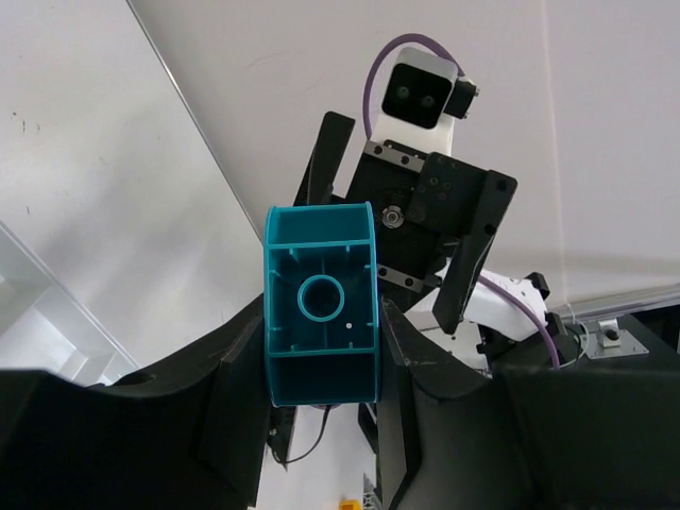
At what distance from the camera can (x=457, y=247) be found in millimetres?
261

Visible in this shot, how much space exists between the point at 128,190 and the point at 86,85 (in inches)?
4.78

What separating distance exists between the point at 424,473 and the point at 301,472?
0.72 metres

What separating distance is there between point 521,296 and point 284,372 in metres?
0.43

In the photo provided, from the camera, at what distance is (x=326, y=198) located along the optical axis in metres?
0.26

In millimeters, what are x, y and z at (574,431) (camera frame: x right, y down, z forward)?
(18, 13, 31)

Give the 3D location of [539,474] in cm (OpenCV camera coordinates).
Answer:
(1.6, 1.7, 3.3)

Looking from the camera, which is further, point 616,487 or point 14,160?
point 14,160

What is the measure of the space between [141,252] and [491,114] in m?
0.56

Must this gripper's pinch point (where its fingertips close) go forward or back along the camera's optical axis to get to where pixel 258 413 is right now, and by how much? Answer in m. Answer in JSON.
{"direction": "back", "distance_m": 0.035}

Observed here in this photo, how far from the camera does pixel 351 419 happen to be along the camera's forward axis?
102.1 centimetres

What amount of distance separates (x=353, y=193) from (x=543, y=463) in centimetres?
28.0

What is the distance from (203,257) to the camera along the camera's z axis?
59.5 centimetres

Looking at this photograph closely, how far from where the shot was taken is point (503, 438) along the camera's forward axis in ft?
0.13

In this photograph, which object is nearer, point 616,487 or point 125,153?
point 616,487

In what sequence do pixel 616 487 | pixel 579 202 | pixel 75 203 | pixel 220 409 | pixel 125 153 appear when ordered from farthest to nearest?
pixel 579 202, pixel 125 153, pixel 75 203, pixel 220 409, pixel 616 487

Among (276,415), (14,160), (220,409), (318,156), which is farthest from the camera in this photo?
(276,415)

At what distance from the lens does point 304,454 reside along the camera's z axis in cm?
71.8

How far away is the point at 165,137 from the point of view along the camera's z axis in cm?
57.8

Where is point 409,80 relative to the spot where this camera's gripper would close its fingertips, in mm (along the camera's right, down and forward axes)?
(53, -137, 130)

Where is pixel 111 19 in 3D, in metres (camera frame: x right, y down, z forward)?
(-0.293, -0.306, 0.528)

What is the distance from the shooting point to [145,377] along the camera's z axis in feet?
0.24

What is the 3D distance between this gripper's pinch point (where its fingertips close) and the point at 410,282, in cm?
16.3

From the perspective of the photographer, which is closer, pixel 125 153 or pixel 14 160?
pixel 14 160

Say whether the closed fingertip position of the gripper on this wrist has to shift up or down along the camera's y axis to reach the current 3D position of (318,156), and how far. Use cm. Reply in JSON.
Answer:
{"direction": "up", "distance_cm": 8.2}

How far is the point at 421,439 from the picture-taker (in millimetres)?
61

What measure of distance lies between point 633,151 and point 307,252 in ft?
2.56
